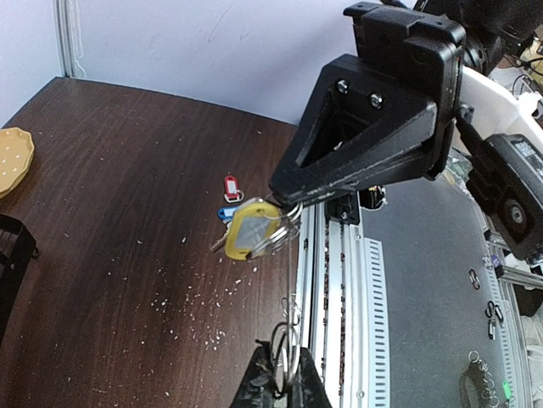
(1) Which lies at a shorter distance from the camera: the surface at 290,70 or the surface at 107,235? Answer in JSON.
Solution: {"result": "surface at 107,235"}
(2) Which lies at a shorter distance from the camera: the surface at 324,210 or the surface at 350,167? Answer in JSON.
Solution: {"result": "surface at 350,167"}
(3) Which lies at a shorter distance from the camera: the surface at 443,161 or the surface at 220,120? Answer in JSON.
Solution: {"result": "surface at 443,161"}
